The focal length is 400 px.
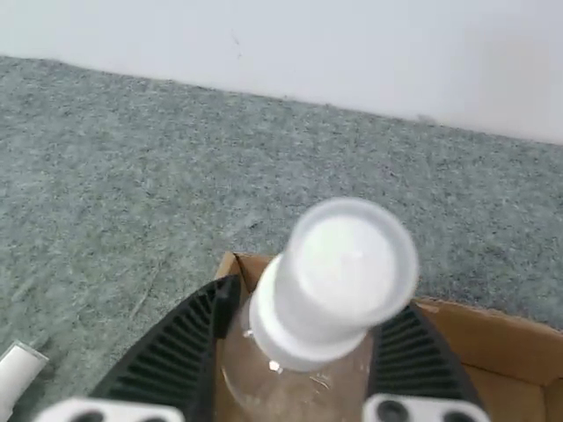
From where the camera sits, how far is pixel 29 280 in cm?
33.7

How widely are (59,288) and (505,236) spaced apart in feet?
1.278

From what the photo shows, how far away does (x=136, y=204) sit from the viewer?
381mm

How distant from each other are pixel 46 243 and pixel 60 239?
0.012 m

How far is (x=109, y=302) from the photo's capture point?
12.84 inches

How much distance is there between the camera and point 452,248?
355 mm

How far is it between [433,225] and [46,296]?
1.116 feet

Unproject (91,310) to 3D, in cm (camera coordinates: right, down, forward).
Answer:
(-16.0, 8.0, 32.3)

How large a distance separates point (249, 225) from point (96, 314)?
0.475 ft

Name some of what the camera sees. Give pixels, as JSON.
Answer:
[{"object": "white spray top fitted", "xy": [339, 264]}]

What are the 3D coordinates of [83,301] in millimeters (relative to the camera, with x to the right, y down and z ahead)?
(-169, 74, 327)

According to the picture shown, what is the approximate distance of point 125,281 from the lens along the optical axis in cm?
33.6

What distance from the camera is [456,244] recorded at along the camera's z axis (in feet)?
1.171

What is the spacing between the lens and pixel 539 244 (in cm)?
35.5

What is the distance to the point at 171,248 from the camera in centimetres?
35.5
